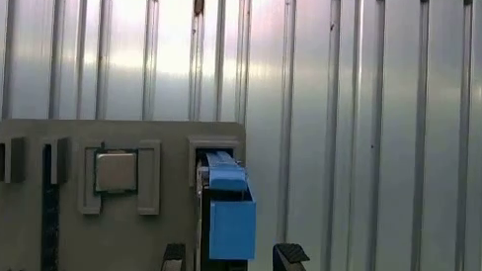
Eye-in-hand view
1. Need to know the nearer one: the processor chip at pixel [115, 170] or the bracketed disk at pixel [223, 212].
bracketed disk
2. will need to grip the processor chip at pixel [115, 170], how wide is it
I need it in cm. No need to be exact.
3
